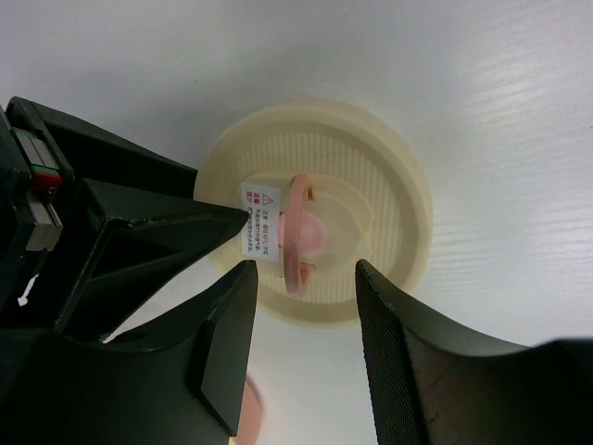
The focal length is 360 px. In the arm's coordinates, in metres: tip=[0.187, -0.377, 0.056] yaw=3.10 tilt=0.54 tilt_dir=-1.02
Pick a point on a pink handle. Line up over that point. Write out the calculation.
Pink handle: pixel (297, 273)
Going straight down, the gripper lands at: (319, 245)
Error right in the picture ≈ -0.005 m
Error up in the picture ≈ -0.007 m
Picture right, in the arm's axes = (cos(yaw), sin(yaw)) = (cos(3.10), sin(3.10)) = (-0.999, 0.042)
Picture up, in the arm's axes = (-sin(yaw), cos(yaw)) = (-0.042, -0.999)
Move = error right × picture right + error up × picture up = -0.005 × (-0.999, 0.042) + (-0.007) × (-0.042, -0.999) = (0.005, 0.007) m
Target = tip + move = (0.187, -0.377) + (0.005, 0.007) = (0.192, -0.370) m
Distance to move = √(0.005² + 0.007²) = 0.009 m
Lined up already (within 0.02 m)? 0.009 < 0.02, so yes
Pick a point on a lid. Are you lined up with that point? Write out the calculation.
Lid: pixel (332, 187)
Going straight down, the gripper lands at: (319, 245)
Error right in the picture ≈ 0.006 m
Error up in the picture ≈ 0.028 m
Picture right, in the arm's axes = (cos(yaw), sin(yaw)) = (cos(3.10), sin(3.10)) = (-0.999, 0.042)
Picture up, in the arm's axes = (-sin(yaw), cos(yaw)) = (-0.042, -0.999)
Move = error right × picture right + error up × picture up = 0.006 × (-0.999, 0.042) + 0.028 × (-0.042, -0.999) = (-0.007, -0.028) m
Target = tip + move = (0.187, -0.377) + (-0.007, -0.028) = (0.180, -0.405) m
Distance to move = √((-0.007)² + (-0.028)²) = 0.029 m
Lined up (within 0.02 m)? 0.029 ≥ 0.02, so no
